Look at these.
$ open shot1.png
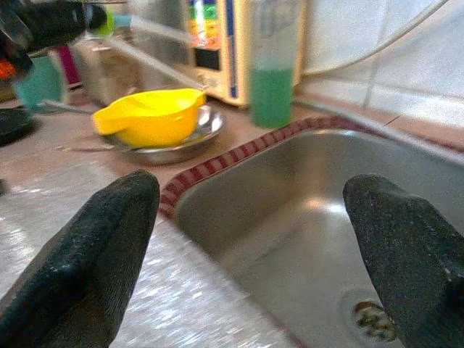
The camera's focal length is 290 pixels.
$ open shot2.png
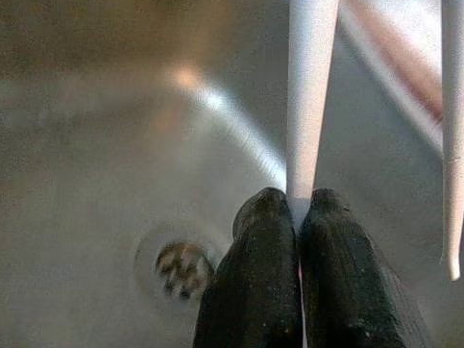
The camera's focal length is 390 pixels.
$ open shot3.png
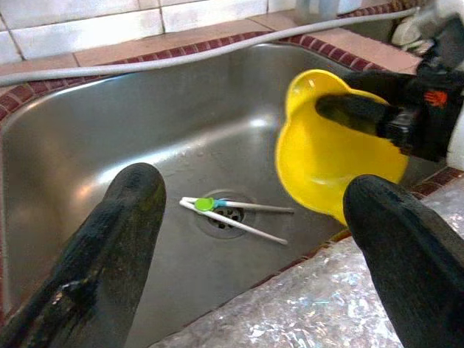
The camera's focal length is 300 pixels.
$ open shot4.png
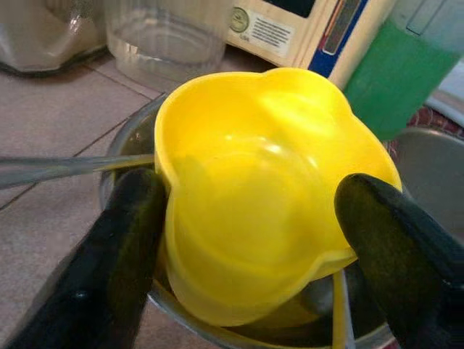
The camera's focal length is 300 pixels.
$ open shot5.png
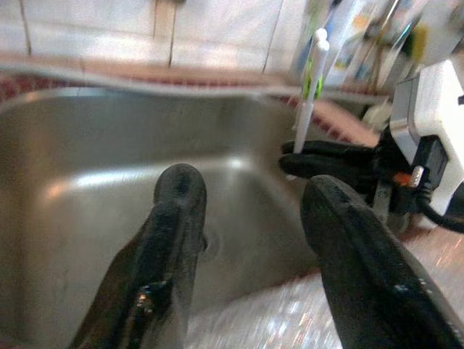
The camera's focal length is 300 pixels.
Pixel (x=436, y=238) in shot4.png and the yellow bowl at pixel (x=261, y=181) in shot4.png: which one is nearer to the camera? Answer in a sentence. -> From the camera's viewpoint, the closer of pixel (x=436, y=238) in shot4.png and the yellow bowl at pixel (x=261, y=181) in shot4.png is pixel (x=436, y=238) in shot4.png.
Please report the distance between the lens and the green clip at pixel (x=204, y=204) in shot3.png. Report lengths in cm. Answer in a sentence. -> The green clip at pixel (x=204, y=204) in shot3.png is at a depth of 40.6 cm.
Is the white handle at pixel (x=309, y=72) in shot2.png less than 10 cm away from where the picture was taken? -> Yes
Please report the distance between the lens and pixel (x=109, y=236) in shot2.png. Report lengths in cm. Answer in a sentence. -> The distance between the camera and pixel (x=109, y=236) in shot2.png comes out to 29.4 cm.
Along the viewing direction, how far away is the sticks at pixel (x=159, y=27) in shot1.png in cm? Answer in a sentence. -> The sticks at pixel (x=159, y=27) in shot1.png lies at roughly 44.9 cm from the camera.
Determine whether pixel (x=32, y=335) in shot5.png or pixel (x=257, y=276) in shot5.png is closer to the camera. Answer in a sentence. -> For pixel (x=32, y=335) in shot5.png versus pixel (x=257, y=276) in shot5.png, closer to the camera is pixel (x=32, y=335) in shot5.png.
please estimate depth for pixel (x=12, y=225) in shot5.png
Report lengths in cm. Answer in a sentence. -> Pixel (x=12, y=225) in shot5.png has a depth from the camera of 30.8 cm.
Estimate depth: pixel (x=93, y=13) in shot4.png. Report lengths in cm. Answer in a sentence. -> In camera coordinates, pixel (x=93, y=13) in shot4.png has a depth of 19.7 cm.
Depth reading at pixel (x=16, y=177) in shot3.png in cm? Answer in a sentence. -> Looking through the camera, pixel (x=16, y=177) in shot3.png is about 26.8 cm away.
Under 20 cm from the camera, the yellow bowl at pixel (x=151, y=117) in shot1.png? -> No
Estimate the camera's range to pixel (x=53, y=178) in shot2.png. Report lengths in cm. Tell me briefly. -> Pixel (x=53, y=178) in shot2.png sits 29.8 cm from the camera.
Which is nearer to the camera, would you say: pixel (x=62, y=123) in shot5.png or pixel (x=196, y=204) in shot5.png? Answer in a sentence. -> Between pixel (x=62, y=123) in shot5.png and pixel (x=196, y=204) in shot5.png, the one closer to the camera is pixel (x=196, y=204) in shot5.png.
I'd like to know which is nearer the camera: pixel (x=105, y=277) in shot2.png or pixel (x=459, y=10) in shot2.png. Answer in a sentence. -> Comparing pixel (x=105, y=277) in shot2.png and pixel (x=459, y=10) in shot2.png, the smaller distance from the camera belongs to pixel (x=459, y=10) in shot2.png.
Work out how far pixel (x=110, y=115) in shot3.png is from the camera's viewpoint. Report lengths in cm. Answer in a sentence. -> From the lens, pixel (x=110, y=115) in shot3.png is about 38.7 cm away.
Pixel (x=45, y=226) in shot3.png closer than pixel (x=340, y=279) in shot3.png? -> No
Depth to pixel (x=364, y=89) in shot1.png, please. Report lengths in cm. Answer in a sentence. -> Along the camera's viewing axis, pixel (x=364, y=89) in shot1.png is 47.6 cm out.
